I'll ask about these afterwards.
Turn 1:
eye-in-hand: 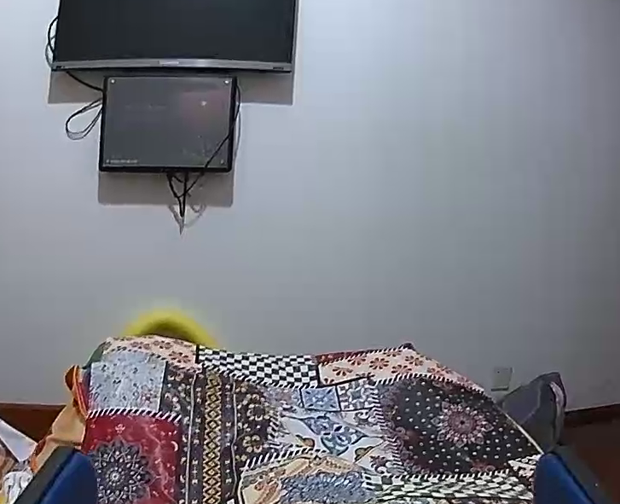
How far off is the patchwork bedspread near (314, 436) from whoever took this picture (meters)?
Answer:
I'd say 0.78m.
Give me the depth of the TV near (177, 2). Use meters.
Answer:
Looks like 1.40m.
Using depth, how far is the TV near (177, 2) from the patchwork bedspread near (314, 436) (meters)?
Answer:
~1.27m
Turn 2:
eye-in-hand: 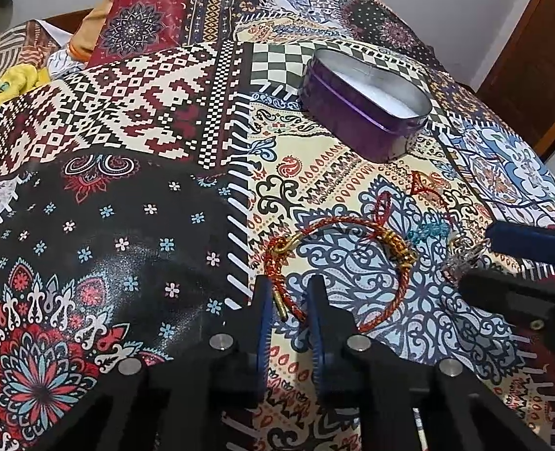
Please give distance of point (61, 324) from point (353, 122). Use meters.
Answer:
Approximately 0.18m.
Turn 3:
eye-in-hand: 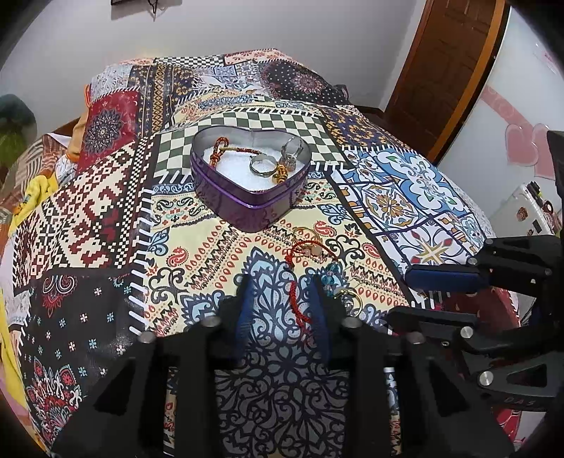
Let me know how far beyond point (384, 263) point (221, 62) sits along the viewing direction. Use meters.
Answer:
My estimate is 0.40m.
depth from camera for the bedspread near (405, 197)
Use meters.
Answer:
It's roughly 0.21m from the lens.
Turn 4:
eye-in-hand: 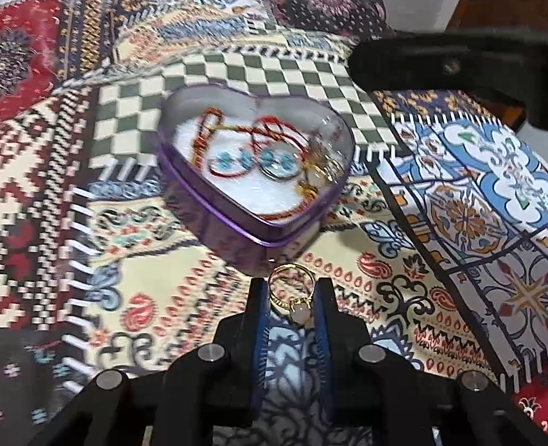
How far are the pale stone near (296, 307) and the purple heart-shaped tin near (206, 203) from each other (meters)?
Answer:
I get 0.05m.
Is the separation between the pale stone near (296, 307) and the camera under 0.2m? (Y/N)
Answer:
Y
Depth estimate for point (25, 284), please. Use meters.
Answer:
Looks like 0.12m.
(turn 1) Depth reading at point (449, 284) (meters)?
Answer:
About 1.75m from the camera.
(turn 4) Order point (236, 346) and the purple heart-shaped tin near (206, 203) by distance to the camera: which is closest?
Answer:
That would be point (236, 346).
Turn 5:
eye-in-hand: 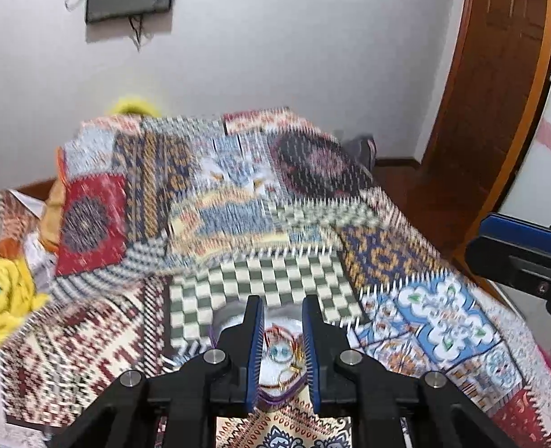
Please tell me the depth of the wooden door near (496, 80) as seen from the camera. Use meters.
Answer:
Estimated at 1.16m.
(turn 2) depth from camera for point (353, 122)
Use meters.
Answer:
About 0.17m.
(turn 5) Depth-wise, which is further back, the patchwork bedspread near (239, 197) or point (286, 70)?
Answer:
Probably point (286, 70).
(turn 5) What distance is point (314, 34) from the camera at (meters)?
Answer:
Roughly 1.21m from the viewpoint.
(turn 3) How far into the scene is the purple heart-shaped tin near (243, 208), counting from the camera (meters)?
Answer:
Roughly 0.13m.
